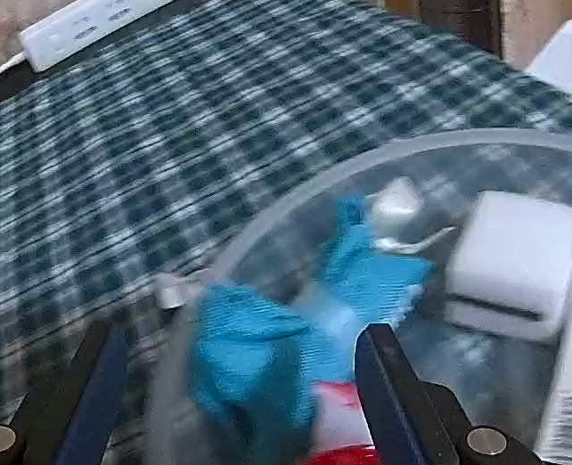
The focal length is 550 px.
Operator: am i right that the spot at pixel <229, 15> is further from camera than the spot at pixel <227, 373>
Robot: Yep
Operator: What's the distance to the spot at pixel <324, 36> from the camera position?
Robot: About 40.1 cm
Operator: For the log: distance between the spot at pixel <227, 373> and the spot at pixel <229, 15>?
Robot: About 40.3 cm
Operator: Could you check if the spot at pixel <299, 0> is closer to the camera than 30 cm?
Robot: Nope
